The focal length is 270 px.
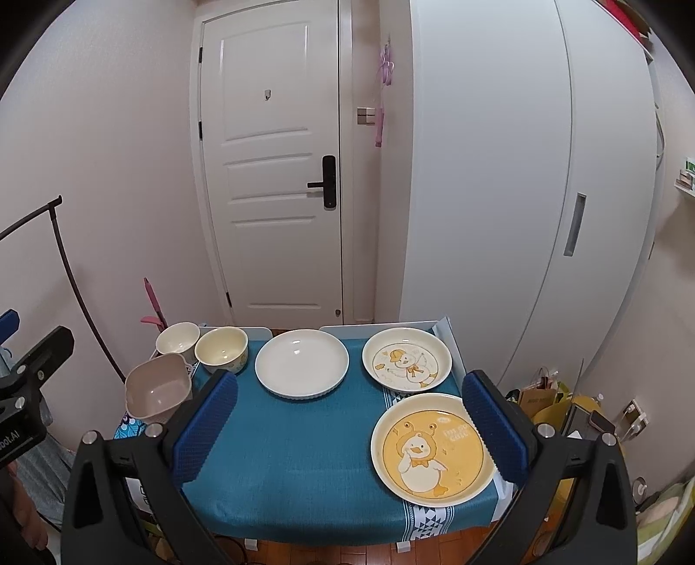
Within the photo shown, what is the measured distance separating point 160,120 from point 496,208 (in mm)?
1426

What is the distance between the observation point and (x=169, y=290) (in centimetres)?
110.3

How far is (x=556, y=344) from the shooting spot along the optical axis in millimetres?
804

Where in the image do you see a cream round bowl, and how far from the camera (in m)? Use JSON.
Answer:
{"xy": [222, 349], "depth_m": 0.514}

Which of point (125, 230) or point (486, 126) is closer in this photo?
point (486, 126)

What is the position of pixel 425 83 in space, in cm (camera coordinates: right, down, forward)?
(16.4, -45.9, 42.6)

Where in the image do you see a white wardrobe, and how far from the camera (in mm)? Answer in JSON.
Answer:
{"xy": [521, 196], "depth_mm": 544}

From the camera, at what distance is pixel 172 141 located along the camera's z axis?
94.9 cm

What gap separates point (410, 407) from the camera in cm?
40.5

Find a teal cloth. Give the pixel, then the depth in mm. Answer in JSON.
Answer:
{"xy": [296, 456], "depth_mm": 342}

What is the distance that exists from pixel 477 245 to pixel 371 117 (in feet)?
2.76

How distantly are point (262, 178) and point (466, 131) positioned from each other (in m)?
1.06

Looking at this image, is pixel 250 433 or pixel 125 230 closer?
pixel 250 433

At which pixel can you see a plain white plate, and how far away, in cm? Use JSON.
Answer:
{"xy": [302, 362], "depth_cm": 51.0}

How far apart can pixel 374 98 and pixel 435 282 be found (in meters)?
0.93

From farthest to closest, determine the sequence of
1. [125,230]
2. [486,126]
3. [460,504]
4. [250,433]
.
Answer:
[125,230] > [486,126] > [250,433] > [460,504]

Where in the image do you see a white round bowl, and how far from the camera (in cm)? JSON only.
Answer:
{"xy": [177, 339], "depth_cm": 52.1}

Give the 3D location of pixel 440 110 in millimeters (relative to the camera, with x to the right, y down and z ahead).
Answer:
(200, -404, 456)

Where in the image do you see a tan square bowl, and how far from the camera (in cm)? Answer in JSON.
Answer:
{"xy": [159, 387], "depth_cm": 42.1}

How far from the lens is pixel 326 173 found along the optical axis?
1.21 m

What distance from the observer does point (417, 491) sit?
11.43 inches

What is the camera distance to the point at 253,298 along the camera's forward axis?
1615mm

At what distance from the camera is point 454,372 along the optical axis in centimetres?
47.3
